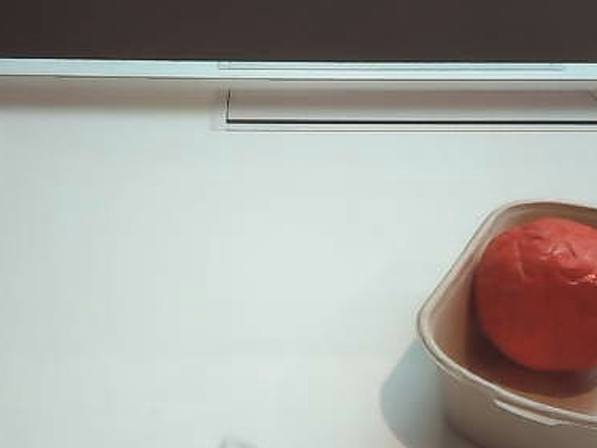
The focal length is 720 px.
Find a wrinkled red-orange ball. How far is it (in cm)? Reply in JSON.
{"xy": [554, 294], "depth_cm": 32.4}
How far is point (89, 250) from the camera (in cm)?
46.8
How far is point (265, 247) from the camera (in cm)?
47.5
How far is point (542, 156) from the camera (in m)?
0.615
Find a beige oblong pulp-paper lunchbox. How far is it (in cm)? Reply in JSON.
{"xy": [575, 428], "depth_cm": 26.8}
